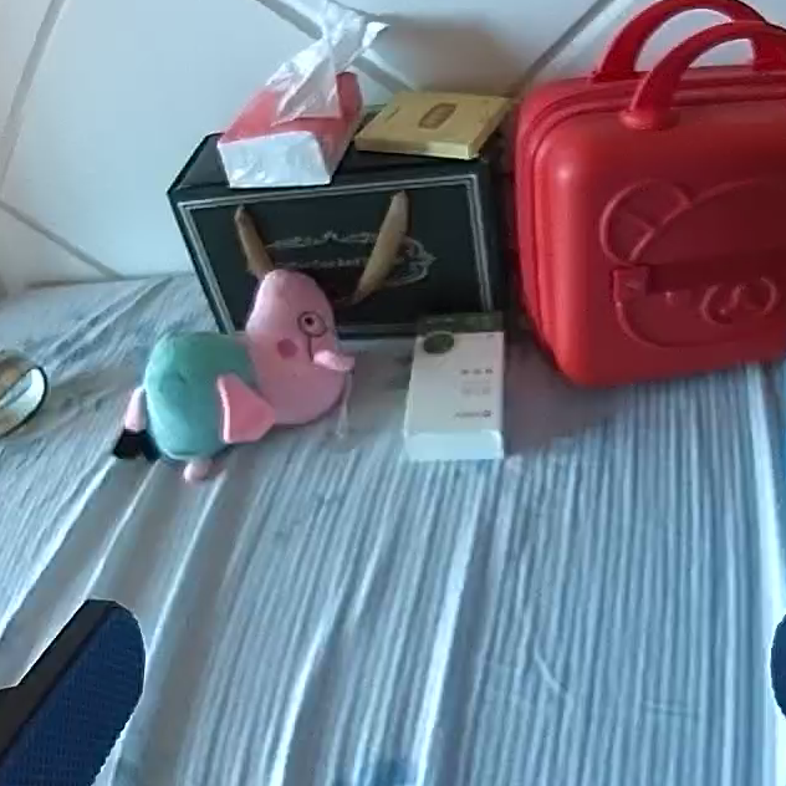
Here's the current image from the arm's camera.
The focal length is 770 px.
Which vertical line of a 3x3 composition grid lies farther from the teal outfit near (188,392): right or left?
A) left
B) right

B

Suppose the teal outfit near (188,392) gets flicked horizontally so it crosses the whole picture before leaving. Does it go right or left?
A) right
B) left

A

